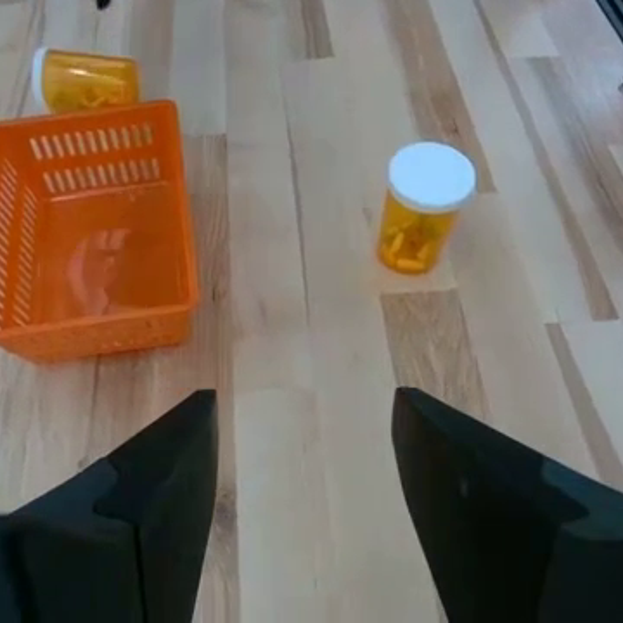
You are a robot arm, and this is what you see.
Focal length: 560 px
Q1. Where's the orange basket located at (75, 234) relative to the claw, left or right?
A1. left

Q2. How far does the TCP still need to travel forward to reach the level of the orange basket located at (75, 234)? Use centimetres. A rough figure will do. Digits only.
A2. 26

